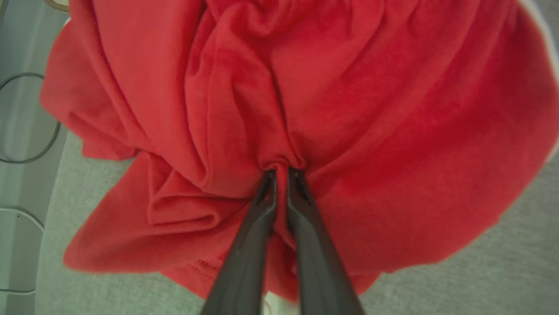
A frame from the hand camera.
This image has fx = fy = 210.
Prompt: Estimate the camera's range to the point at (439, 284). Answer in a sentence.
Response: The point at (439, 284) sits 8.7 centimetres from the camera.

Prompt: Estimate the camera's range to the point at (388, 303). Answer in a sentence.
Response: The point at (388, 303) sits 8.9 centimetres from the camera.

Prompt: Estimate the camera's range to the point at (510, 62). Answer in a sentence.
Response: The point at (510, 62) sits 7.7 centimetres from the camera.

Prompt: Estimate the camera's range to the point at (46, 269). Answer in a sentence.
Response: The point at (46, 269) sits 12.9 centimetres from the camera.

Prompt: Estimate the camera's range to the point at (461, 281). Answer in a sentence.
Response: The point at (461, 281) sits 8.6 centimetres from the camera.

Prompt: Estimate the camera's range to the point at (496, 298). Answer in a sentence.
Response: The point at (496, 298) sits 8.4 centimetres from the camera.

